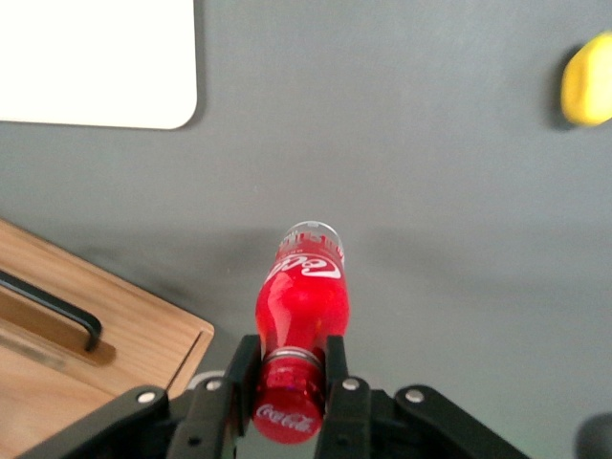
Query: dist the surface at 335,246 to the surface at 471,257?
Result: 27.2 centimeters
Query: dist the surface at 272,178 to the surface at 317,292?
Result: 27.2 centimeters
Query: dist the surface at 372,437 to the surface at 39,369?
Result: 34.8 centimeters
